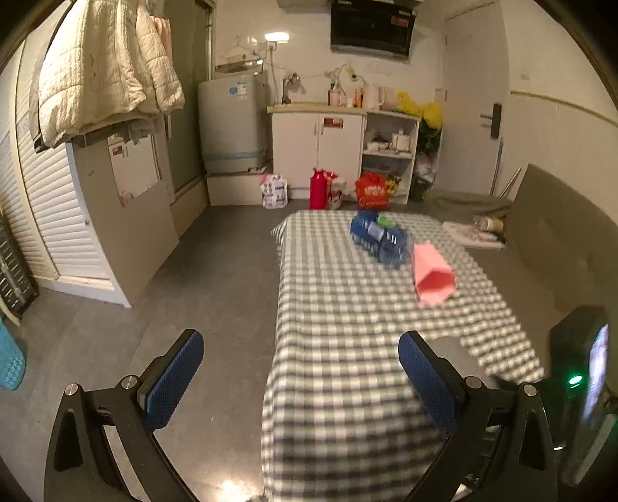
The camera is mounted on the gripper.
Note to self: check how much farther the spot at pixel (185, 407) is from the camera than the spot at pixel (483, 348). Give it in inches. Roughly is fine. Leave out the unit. 15
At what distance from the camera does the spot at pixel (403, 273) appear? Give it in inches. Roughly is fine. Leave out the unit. 15
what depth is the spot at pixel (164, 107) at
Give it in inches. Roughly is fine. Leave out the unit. 28
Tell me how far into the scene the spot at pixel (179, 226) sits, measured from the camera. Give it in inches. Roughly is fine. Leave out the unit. 58
